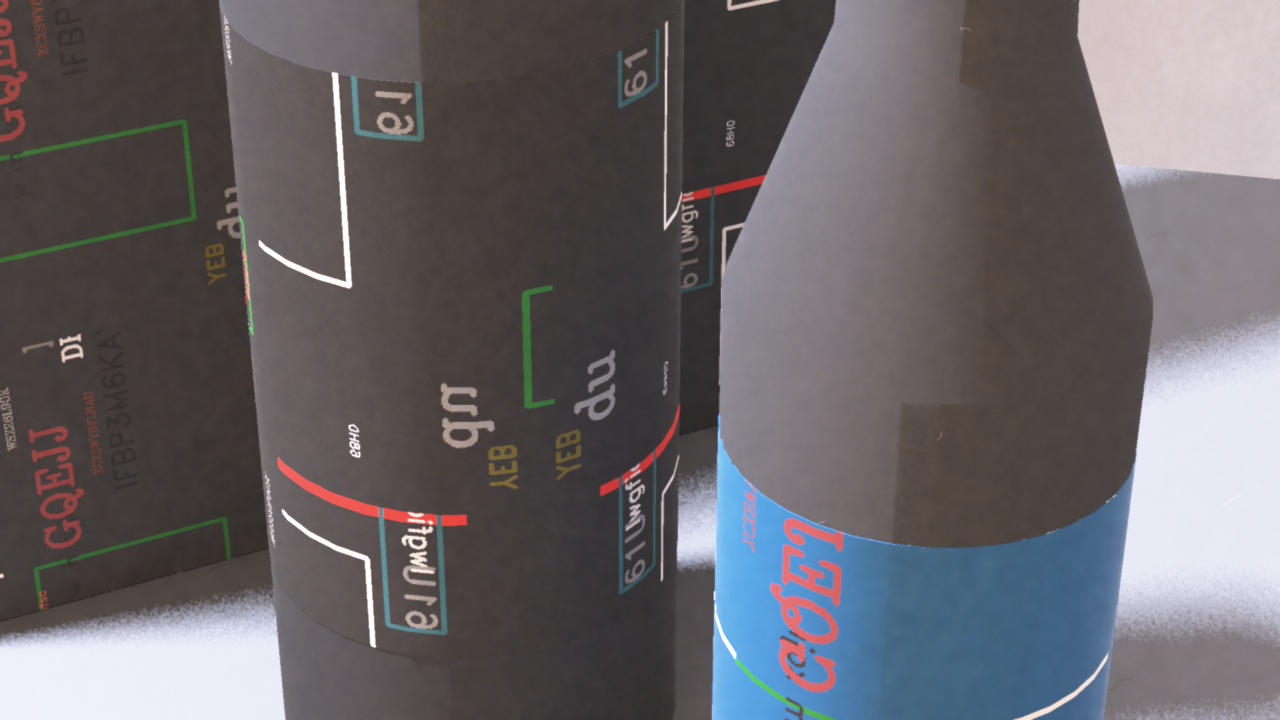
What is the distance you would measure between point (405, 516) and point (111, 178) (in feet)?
0.328

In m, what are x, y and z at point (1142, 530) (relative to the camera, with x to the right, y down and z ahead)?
(0.108, 0.037, 0.543)

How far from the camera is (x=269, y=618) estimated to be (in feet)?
1.692

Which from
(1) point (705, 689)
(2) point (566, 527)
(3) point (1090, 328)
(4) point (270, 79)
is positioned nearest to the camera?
(3) point (1090, 328)

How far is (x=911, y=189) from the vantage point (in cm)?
32.4

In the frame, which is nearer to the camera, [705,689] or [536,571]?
[536,571]

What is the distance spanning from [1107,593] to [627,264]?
100mm

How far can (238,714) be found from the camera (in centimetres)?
49.0

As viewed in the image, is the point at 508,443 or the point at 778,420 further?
the point at 508,443

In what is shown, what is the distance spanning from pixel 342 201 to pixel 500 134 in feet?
0.093

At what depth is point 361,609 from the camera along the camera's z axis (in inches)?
17.32

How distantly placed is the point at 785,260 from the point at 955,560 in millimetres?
47

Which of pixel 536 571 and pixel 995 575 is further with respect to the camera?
pixel 536 571

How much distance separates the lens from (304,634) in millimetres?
455

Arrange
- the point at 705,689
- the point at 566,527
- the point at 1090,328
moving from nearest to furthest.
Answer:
the point at 1090,328 → the point at 566,527 → the point at 705,689

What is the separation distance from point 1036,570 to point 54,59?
21.5 centimetres

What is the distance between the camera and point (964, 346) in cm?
32.7

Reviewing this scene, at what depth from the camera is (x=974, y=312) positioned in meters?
0.326

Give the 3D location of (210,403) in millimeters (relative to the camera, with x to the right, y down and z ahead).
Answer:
(-87, 9, 511)

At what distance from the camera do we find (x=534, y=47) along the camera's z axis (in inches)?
15.09

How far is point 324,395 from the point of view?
420 mm

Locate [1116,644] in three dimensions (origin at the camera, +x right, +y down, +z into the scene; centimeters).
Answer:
(9.6, 5.7, 50.9)

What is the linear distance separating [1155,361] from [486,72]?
0.267 metres
